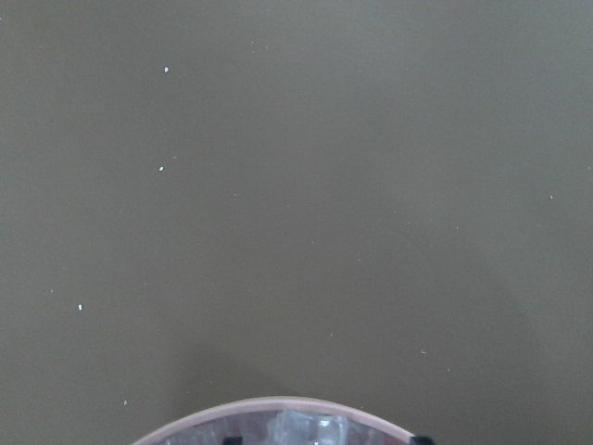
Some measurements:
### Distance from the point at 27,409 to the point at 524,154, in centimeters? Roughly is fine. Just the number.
33

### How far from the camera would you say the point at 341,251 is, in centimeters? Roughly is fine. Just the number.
26

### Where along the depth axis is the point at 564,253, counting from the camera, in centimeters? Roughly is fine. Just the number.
26

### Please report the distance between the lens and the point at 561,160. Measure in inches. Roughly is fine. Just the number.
11

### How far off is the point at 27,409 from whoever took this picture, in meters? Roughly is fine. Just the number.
0.24

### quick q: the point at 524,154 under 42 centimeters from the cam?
yes

